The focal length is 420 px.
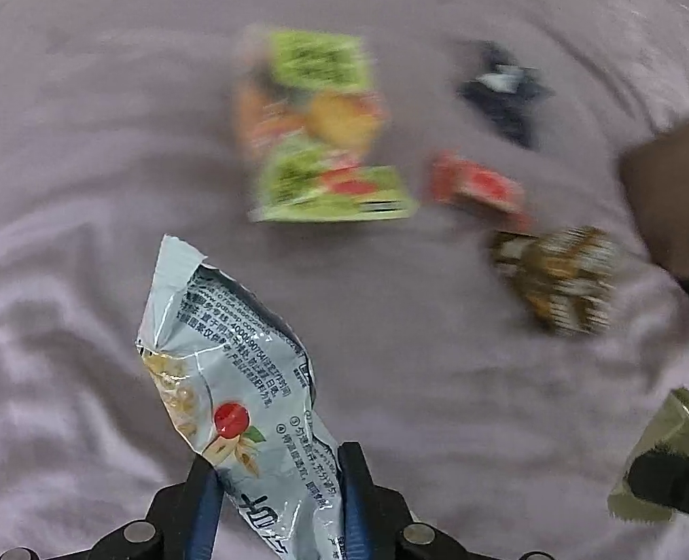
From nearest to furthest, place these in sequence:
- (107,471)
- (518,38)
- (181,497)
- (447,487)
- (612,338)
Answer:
1. (181,497)
2. (107,471)
3. (447,487)
4. (612,338)
5. (518,38)

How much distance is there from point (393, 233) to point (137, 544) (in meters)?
0.15

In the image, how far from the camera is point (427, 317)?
0.17 metres

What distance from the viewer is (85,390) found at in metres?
0.13

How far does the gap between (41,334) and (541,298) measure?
22.2 centimetres

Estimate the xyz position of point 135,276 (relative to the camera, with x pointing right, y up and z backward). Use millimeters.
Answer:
(-83, 3, -152)

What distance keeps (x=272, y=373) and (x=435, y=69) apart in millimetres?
222

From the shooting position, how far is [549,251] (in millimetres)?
196

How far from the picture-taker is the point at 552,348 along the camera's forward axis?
7.23 inches

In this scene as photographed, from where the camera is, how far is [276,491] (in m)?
0.09

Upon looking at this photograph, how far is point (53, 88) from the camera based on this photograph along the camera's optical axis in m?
0.18

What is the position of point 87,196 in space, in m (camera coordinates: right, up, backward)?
(-0.113, 0.042, -0.161)

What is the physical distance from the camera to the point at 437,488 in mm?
147

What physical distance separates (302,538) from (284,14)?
0.27 meters

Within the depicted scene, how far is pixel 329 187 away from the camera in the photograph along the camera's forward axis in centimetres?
16.1

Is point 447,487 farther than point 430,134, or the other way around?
point 430,134
